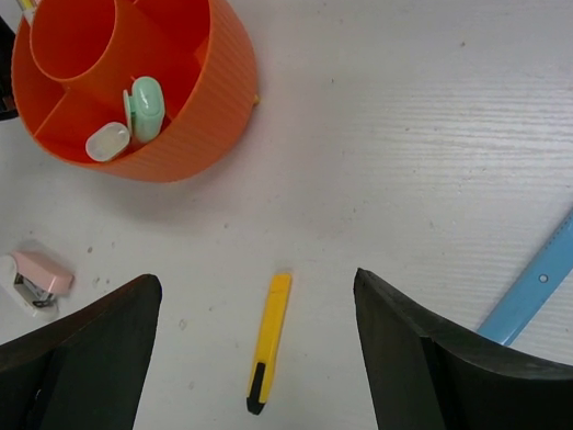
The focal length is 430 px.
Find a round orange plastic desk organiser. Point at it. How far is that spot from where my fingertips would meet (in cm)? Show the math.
Where the fingertips would meet: pixel (256, 282), depth ≈ 14.9 cm
Round orange plastic desk organiser: pixel (122, 20), depth ≈ 22.8 cm
Ahead = object depth − fingertip depth = 22.8 − 14.9 = 7.9 cm
Right of the fingertips ≈ -7.4 cm
Down from the fingertips ≈ -12.8 cm
Total distance = √(ahead² + right² + down²) = √(7.9² + (-7.4)² + (-12.8)²) = 16.8 cm
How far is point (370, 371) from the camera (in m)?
0.125
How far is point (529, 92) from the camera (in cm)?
26.7
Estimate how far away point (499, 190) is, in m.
0.269
